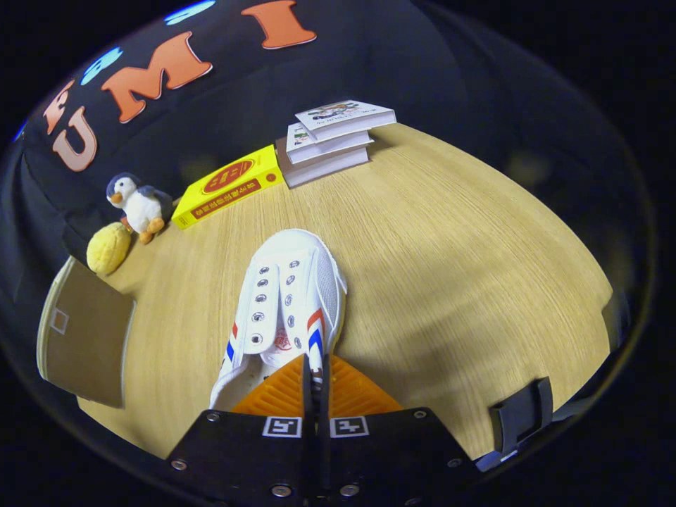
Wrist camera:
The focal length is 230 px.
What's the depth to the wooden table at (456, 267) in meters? 0.212 meters
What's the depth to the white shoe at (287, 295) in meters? 0.172 meters
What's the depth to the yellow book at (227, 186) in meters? 0.415 meters
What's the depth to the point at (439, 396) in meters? 0.133 meters
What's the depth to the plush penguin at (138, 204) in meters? 0.412 meters
